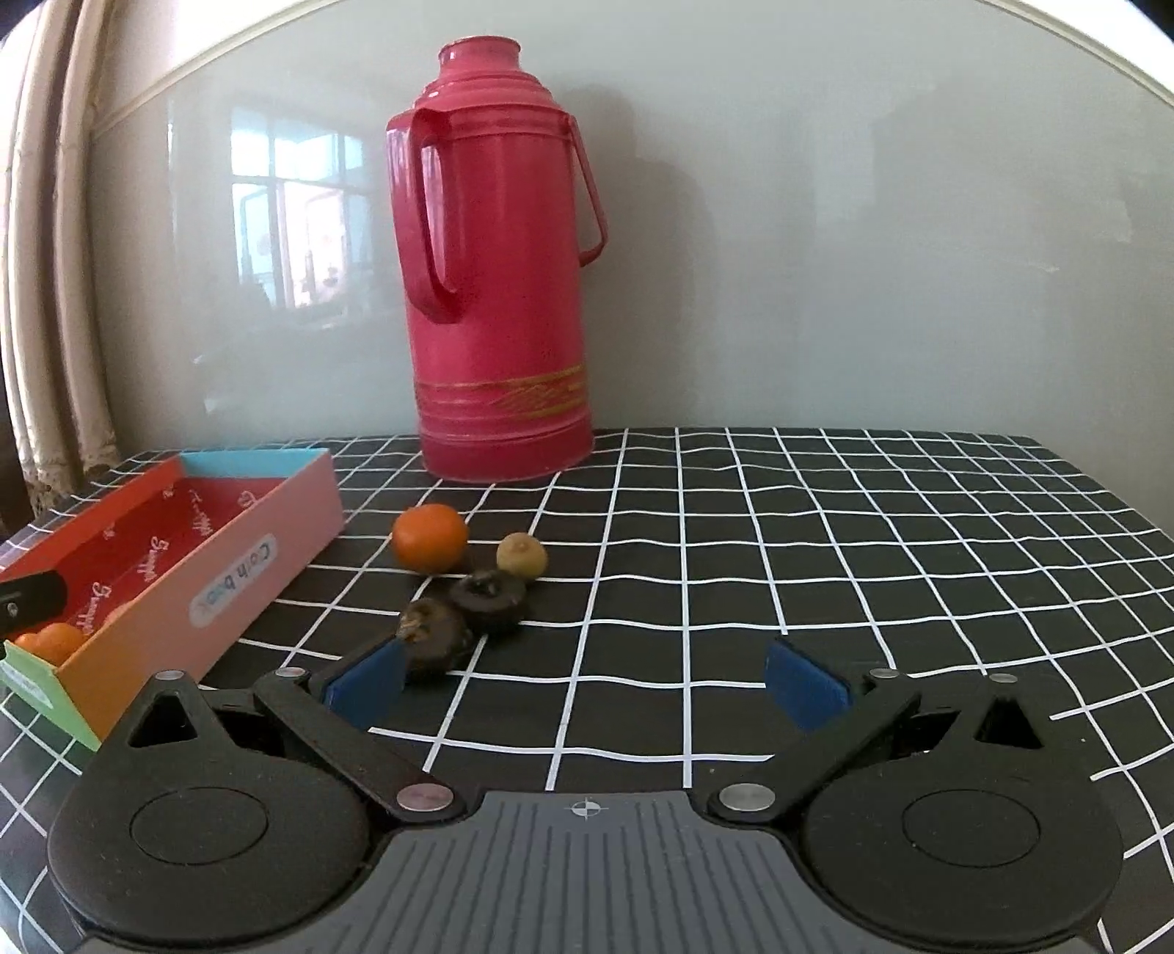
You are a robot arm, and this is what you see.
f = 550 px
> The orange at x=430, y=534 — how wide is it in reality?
0.043 m.
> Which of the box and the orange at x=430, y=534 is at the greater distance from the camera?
The orange.
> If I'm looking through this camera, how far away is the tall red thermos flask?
0.320 m.
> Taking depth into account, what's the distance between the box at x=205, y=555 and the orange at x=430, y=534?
0.122 m.
